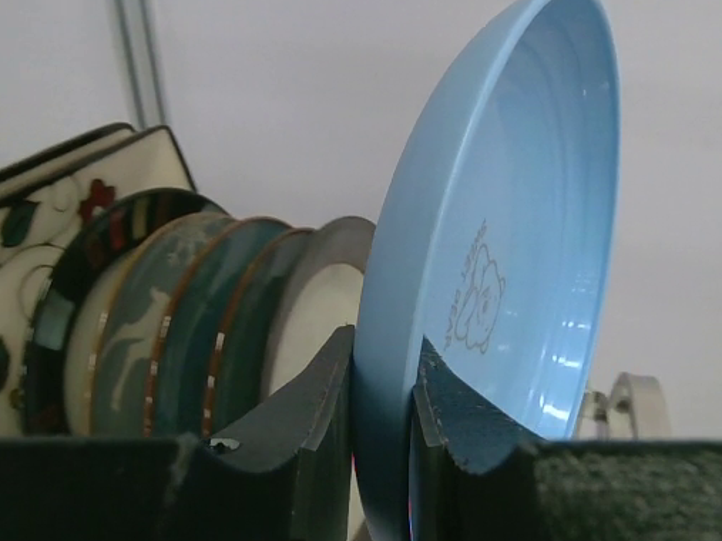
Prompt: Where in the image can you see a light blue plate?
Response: column 511, row 208

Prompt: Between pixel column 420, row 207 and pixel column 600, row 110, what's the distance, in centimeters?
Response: 14.2 cm

